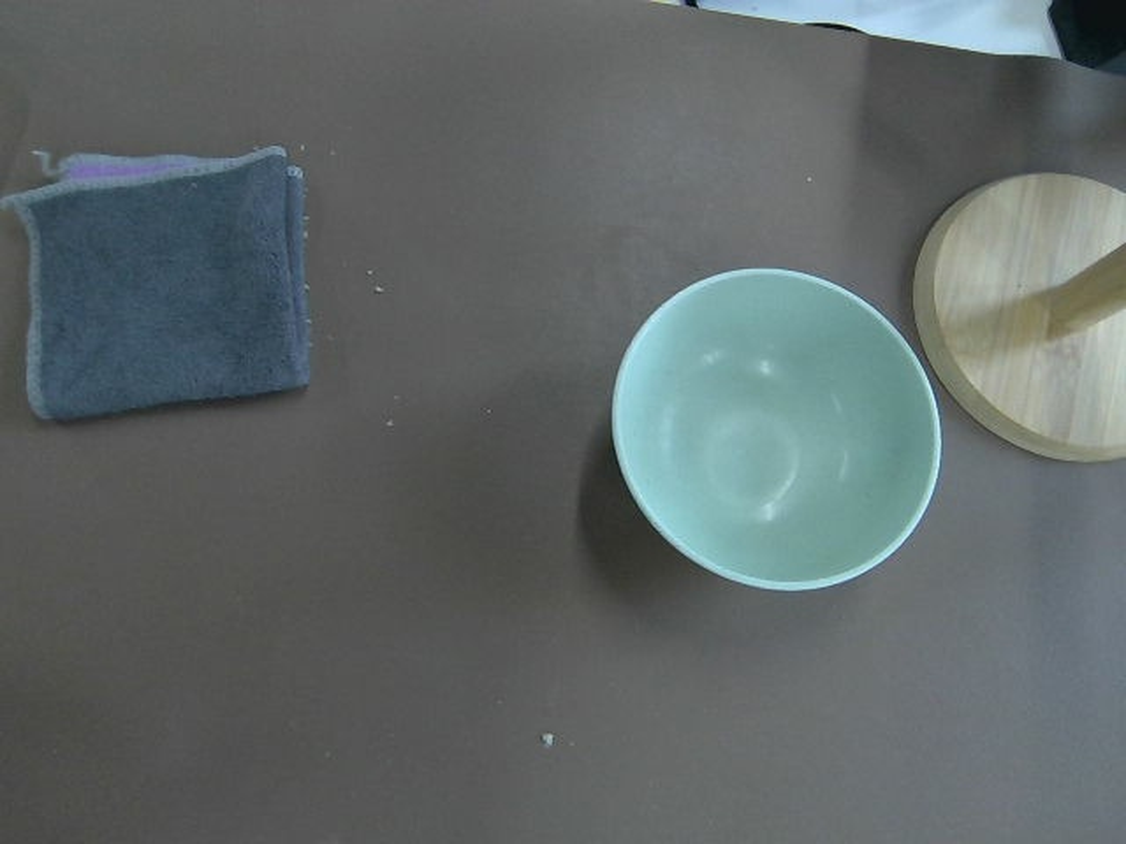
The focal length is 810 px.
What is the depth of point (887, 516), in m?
0.331
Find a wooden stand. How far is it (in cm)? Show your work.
Location: (1023, 264)
Edge pixels: (1020, 176), (1020, 445)
Apparent size = 445 - 176 = 269 px
Real size ≈ 14.0 cm
Distance from the camera = focal length * real size / apparent size = 810 * 14.0 / 269 = 42.2 cm
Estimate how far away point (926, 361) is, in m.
0.401
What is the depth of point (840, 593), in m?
0.369
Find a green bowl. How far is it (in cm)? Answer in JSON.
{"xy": [780, 438], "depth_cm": 37.3}
